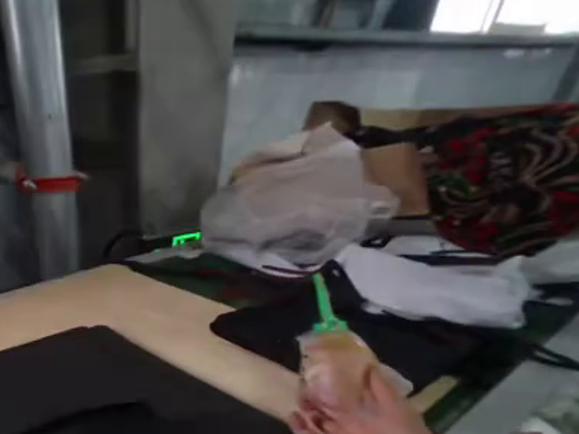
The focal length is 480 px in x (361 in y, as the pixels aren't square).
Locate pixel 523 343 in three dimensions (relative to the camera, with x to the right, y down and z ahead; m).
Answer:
(0.272, 0.213, 0.717)

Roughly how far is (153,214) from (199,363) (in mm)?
782

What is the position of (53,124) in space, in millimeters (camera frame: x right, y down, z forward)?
(-468, -272, 1005)

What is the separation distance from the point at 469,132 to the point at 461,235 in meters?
0.21

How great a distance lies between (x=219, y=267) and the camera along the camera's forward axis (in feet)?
3.12

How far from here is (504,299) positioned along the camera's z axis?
0.71 metres

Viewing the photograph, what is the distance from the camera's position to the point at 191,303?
0.73 meters

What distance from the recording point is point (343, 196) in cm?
94.2

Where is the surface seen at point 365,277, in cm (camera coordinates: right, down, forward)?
(10.9, 12.2, 82.1)

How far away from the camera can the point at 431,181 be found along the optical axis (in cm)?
97.1

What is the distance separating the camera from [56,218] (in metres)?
1.07

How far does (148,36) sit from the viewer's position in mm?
1101

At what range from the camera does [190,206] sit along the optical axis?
4.289 feet

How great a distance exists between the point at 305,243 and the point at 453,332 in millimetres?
358

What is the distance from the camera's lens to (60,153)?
1.03m
